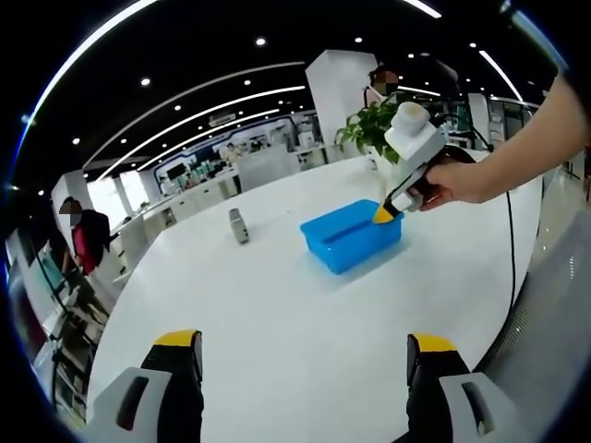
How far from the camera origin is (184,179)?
4.238 m

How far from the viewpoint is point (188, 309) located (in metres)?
0.315

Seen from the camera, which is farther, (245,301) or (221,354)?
(245,301)

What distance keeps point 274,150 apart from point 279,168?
0.185m

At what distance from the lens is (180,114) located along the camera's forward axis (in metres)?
3.071

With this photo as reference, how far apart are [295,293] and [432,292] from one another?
208 mm

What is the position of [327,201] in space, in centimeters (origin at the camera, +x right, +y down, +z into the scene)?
(6.7, -11.7, 60.7)

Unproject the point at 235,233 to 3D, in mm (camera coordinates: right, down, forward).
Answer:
(-179, -14, 474)

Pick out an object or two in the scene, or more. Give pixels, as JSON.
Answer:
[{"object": "container", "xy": [351, 235]}]

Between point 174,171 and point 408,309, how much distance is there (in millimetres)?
5612

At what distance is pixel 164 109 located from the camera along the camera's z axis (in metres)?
2.474

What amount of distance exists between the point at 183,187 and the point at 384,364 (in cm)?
550.0

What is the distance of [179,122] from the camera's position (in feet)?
10.647

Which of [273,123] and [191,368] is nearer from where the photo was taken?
[191,368]

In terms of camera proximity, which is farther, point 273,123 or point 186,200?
point 273,123

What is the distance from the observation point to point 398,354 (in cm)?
17.1

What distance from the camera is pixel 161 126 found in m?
3.044

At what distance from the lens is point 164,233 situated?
857 millimetres
